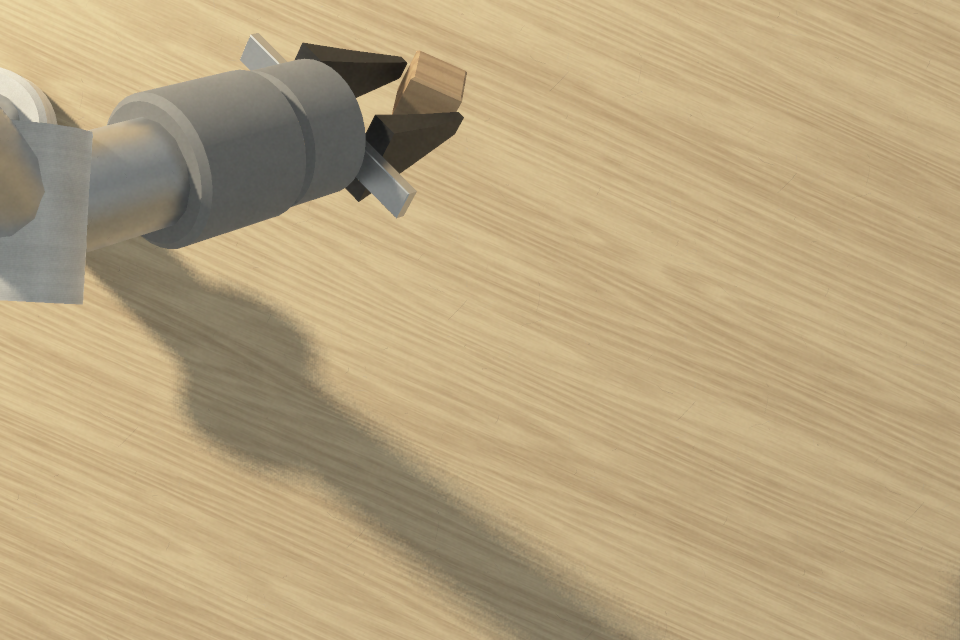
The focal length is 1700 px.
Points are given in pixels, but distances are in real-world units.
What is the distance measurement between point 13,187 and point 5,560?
60.5 centimetres

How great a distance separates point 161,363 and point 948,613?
55.1 cm

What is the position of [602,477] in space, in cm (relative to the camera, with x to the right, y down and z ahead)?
(8.2, 10.5, 113.2)

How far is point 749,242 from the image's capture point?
44.56 inches

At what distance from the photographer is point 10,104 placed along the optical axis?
1.088m

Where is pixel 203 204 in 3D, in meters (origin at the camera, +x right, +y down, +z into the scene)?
(-0.109, -0.045, 0.667)

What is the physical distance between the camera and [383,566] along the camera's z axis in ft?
3.716

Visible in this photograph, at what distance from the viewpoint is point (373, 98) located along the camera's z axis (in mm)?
1132

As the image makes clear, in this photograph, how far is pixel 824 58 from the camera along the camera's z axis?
3.712 ft

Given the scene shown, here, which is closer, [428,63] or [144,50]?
[428,63]

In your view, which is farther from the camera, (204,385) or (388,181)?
(204,385)

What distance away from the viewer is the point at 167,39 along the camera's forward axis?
3.712 feet

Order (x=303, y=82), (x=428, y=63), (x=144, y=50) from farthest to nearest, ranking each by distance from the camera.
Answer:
(x=144, y=50), (x=428, y=63), (x=303, y=82)

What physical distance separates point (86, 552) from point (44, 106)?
11.66 inches

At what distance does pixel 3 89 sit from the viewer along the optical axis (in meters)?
1.097

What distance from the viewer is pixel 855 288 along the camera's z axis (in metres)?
1.132
